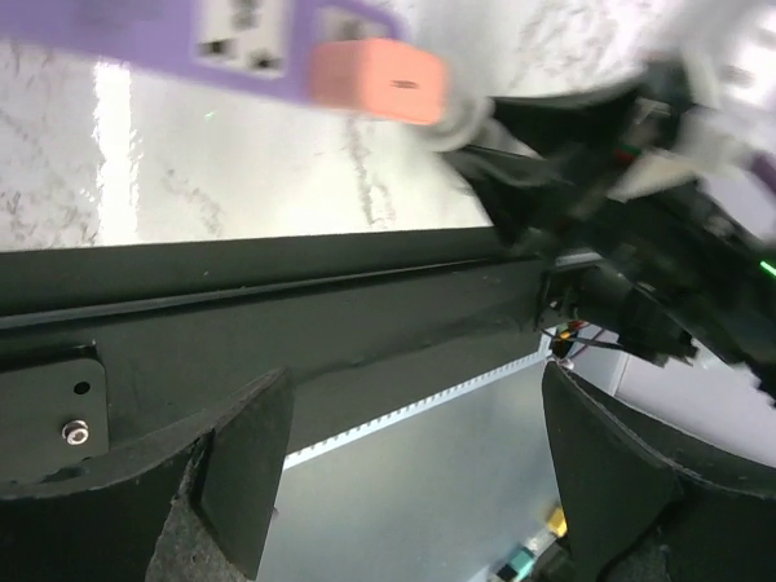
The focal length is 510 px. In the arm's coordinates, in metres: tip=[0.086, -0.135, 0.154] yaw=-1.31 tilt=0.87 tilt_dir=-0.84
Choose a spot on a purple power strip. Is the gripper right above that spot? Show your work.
Purple power strip: pixel (145, 32)
Going straight down, the gripper lands at: (186, 241)
Offset right in the picture ≈ 0.003 m
Offset up in the picture ≈ 0.088 m
Picture right, in the arm's axes = (cos(yaw), sin(yaw)) = (cos(-1.31), sin(-1.31)) = (0.258, -0.966)
Picture up, in the arm's axes = (-sin(yaw), cos(yaw)) = (0.966, 0.258)
Move = offset right · picture right + offset up · picture up = 0.003 · (0.258, -0.966) + 0.088 · (0.966, 0.258) = (0.086, 0.020) m
New position = tip + move = (0.086, -0.135) + (0.086, 0.020) = (0.172, -0.115) m
Distance to move = √(0.086² + 0.020²) = 0.088 m
Lined up (within 0.02 m)? 0.088 ≥ 0.02, so no
